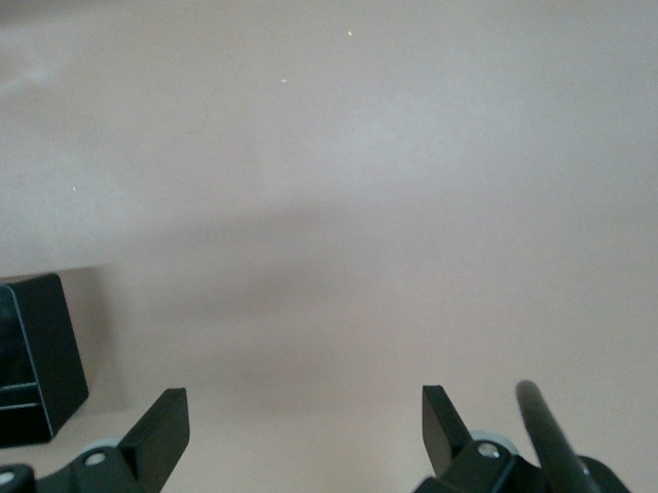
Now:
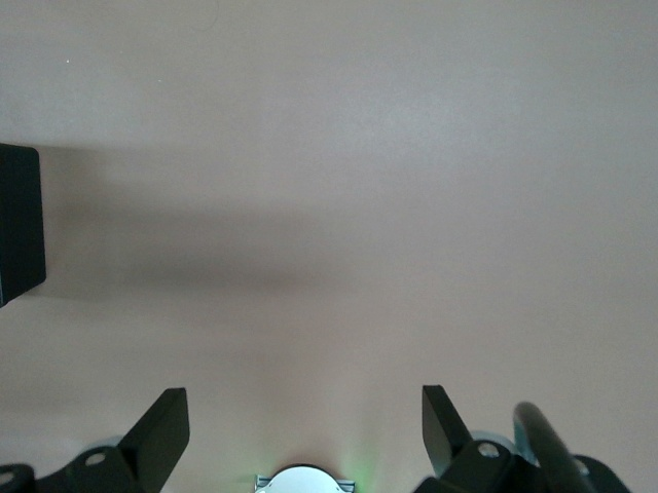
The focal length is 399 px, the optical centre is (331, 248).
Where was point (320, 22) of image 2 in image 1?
[304, 99]
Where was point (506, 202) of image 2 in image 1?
[526, 233]
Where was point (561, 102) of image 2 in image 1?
[560, 124]
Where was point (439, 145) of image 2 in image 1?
[446, 191]
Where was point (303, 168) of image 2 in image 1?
[317, 242]
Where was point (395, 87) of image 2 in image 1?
[391, 146]
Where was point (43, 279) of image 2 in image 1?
[87, 396]
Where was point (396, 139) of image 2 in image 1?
[402, 194]
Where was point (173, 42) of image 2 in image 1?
[167, 149]
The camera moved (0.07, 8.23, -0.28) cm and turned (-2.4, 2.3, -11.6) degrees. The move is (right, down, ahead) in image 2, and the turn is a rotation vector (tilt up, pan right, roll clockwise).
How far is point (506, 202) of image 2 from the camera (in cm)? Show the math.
In image 1: (526, 233)
Lens distortion: small
Without the rotation = (526, 233) rotated by (2.4, -2.3, 11.6) degrees = (507, 254)
Shift in y = 254 - 202 = 52 px
Pixels from centre = 254 - 248 = 6 px
Depth = (focal length · move down - pixels from centre · move ahead) / shift = (399 · 8.23 - 6 · (-0.28)) / 52 = (3283.77 - (-1.68)) / 52 = 3285.45 / 52 = 63.2 cm
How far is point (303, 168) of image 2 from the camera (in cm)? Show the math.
In image 1: (317, 242)
Lens distortion: small
Without the rotation = (317, 242) rotated by (2.4, -2.3, 11.6) degrees = (304, 221)
Shift in y = 221 - 168 = 53 px
Pixels from centre = 221 - 248 = -27 px
Depth = (focal length · move down - pixels from centre · move ahead) / shift = (399 · 8.23 - (-27) · (-0.28)) / 53 = (3283.77 - 7.56) / 53 = 3276.21 / 53 = 61.8 cm
